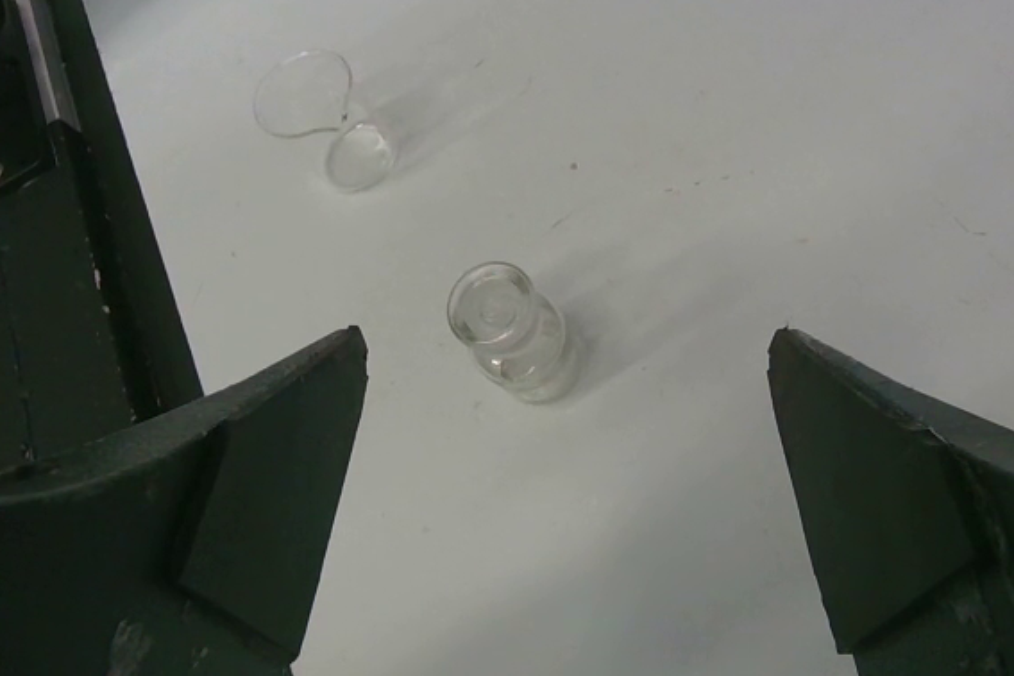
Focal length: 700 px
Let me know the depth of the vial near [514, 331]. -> roughly 28.2 cm
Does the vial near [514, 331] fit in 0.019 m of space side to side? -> no
